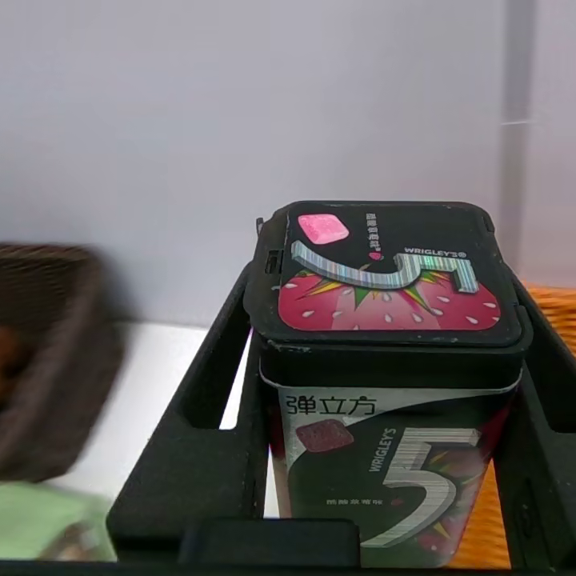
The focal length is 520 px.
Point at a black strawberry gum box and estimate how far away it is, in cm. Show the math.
Location: (390, 322)
Opposite edges: (266, 383), (515, 385)
Size in pixels = √((515 − 266)² + (385 − 383)²) = 249 px
Actual size ≈ 4.1 cm
Distance from the camera = focal length × actual size / size in pixels = 520 × 4.1 / 249 = 8.6 cm
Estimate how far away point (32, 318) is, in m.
0.49
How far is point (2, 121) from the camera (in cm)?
33.0
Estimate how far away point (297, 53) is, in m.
0.24
